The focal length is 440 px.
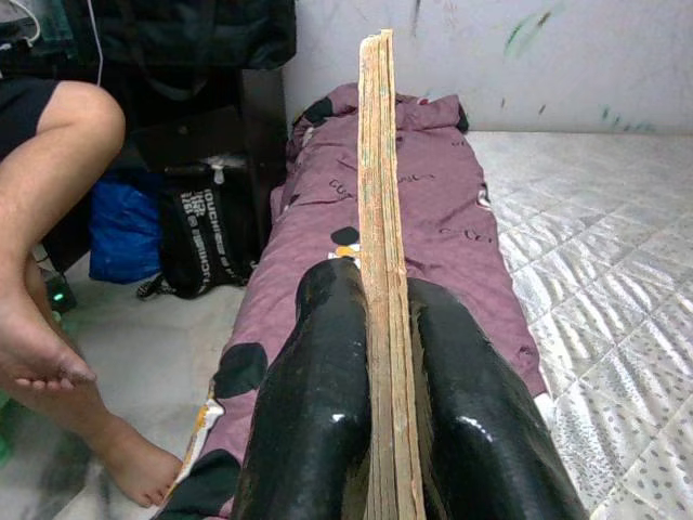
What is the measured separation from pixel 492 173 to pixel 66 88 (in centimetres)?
90.4

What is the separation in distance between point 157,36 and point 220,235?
0.511 metres

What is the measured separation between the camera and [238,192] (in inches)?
47.40

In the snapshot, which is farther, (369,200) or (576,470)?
(576,470)

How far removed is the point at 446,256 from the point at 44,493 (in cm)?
88.7

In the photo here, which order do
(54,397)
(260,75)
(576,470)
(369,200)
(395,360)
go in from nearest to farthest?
1. (395,360)
2. (369,200)
3. (576,470)
4. (54,397)
5. (260,75)

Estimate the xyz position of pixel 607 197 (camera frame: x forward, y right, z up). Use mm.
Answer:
(971, 574, 134)

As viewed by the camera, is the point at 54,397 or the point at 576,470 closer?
the point at 576,470

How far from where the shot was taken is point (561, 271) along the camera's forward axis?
74.5 cm

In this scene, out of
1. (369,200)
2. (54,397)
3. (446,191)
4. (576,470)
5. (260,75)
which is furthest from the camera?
(260,75)

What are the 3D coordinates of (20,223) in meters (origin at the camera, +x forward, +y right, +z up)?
(0.616, -0.462, 0.049)

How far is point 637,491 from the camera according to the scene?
0.437m

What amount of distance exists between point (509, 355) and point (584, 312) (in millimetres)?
201

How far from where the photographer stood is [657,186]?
101.6 cm

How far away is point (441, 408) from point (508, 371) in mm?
14

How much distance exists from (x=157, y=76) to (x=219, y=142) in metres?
0.196

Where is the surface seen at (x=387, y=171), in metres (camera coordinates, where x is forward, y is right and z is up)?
(0.111, 0.010, 0.022)

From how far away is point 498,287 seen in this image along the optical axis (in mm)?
665

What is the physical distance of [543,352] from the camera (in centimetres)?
59.2

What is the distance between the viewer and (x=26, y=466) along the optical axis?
0.897 m

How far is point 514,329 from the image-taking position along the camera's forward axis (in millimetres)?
591

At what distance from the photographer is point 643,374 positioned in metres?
0.557

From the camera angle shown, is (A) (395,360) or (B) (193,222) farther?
(B) (193,222)
